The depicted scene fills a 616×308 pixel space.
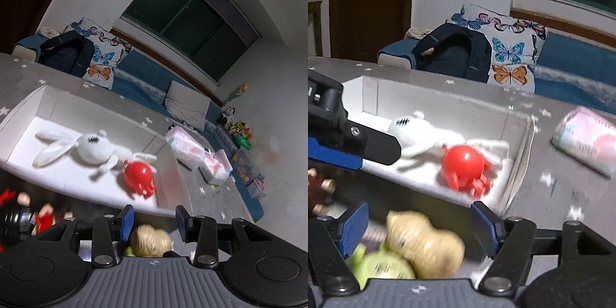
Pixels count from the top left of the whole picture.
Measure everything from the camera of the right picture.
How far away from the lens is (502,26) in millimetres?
1578

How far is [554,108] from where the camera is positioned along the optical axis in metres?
0.58

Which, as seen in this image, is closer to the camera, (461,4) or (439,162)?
(439,162)

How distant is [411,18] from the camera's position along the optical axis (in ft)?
6.46

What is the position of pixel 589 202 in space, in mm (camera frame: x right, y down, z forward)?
(176, 66, 331)

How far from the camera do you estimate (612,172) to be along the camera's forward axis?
14.66 inches

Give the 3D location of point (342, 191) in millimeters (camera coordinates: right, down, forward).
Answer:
(-123, 40, 257)

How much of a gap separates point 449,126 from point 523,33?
1.43 meters

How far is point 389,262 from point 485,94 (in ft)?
1.55

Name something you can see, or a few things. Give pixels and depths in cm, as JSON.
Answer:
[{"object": "beige plush", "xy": [429, 243], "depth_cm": 20.2}, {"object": "grey star-print cover", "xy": [580, 190], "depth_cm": 34.9}]

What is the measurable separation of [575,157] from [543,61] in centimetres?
153.6

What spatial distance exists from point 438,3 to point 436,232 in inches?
81.46

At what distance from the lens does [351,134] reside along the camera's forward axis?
133 mm

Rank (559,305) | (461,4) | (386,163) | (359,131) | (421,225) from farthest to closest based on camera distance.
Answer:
(461,4), (421,225), (386,163), (359,131), (559,305)

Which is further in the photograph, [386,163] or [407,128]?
[407,128]

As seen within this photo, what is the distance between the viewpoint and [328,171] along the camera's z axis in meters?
0.25

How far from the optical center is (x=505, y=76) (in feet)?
5.04

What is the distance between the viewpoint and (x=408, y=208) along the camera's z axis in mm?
230
